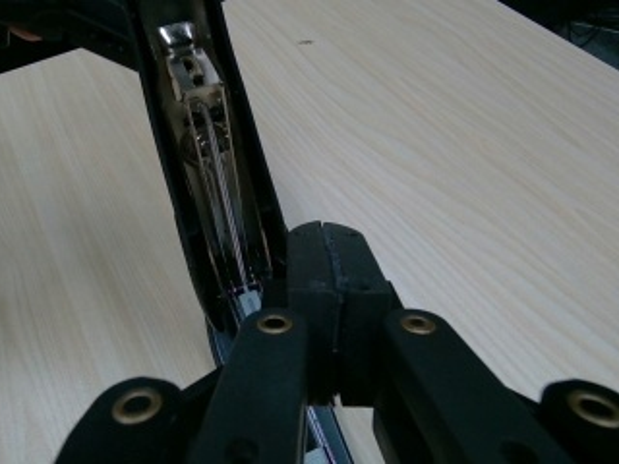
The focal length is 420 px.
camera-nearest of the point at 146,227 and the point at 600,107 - the point at 146,227
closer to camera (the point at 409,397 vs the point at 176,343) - the point at 409,397
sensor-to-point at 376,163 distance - 13 inches
